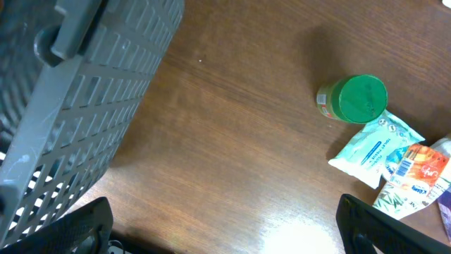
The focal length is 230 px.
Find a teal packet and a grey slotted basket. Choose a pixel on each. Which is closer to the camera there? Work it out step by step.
Teal packet: pixel (385, 135), depth: about 34.6 cm
Grey slotted basket: pixel (88, 92), depth: about 17.5 cm
Compare the depths: 17.5 < 34.6
Closer: grey slotted basket
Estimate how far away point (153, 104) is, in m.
0.387
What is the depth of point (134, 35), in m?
0.199
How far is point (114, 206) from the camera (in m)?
0.412
